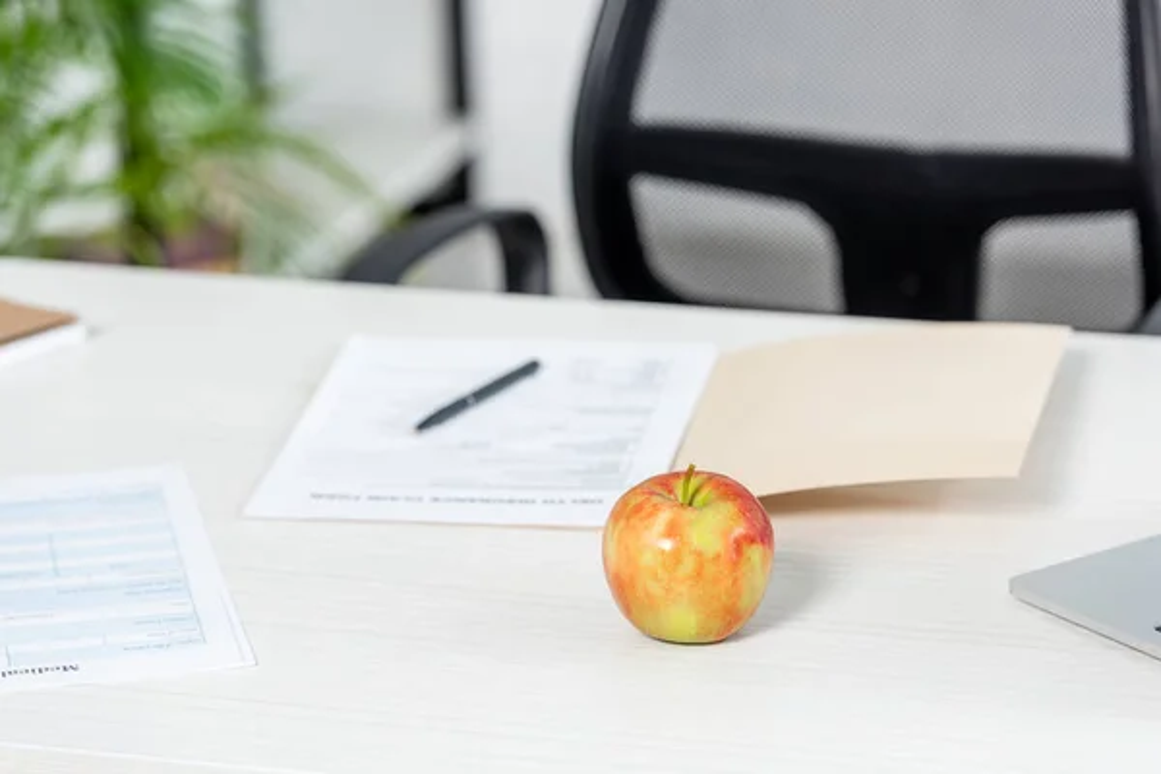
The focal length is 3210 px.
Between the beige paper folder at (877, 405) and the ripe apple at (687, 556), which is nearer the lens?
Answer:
the ripe apple
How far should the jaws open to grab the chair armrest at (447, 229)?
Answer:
roughly 0.07 m
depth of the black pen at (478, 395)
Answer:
roughly 1.77 m
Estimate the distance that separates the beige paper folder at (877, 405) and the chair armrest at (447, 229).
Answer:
roughly 0.50 m
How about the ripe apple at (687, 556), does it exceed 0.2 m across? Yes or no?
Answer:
no
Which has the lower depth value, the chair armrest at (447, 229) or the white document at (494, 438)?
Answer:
the white document
